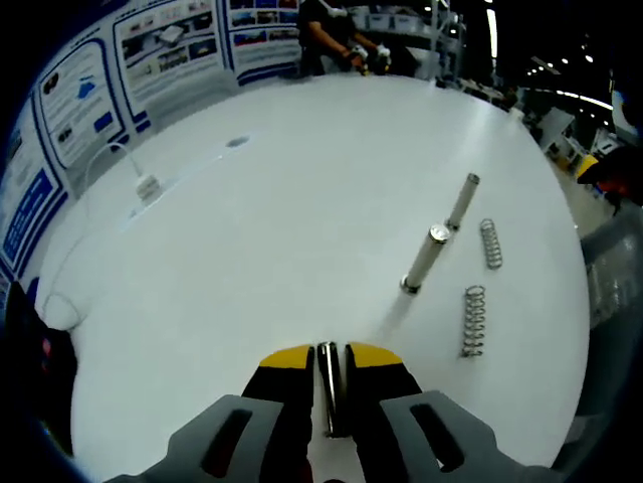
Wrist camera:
Camera-wise, the spot at pixel (174, 119) or the spot at pixel (326, 246), which is closer?
Answer: the spot at pixel (326, 246)
Please compare the spot at pixel (308, 118) and the standing pins at (422, 260) and say which is nearer to the camera.
Answer: the standing pins at (422, 260)
Q: distance between the spot at pixel (174, 119) and the standing pins at (422, 260)? (Unit: mm) No need to be exact.
Answer: approx. 954 millimetres
Estimate how far the spot at pixel (198, 398) lies from the spot at pixel (252, 322) in the physical scene. (Unit: mm) No need to be exact.
Answer: approx. 72 millimetres
how about the spot at pixel (221, 265), is it farther than 70 millimetres from the camera
Answer: yes
dist the spot at pixel (221, 265) to the spot at pixel (178, 244)? (Unit: mm) No need to be exact.
Answer: approx. 68 millimetres
Estimate the distance from the camera to the spot at pixel (178, 244). (Unit: mm) No need to be exact.
Answer: approx. 181 millimetres
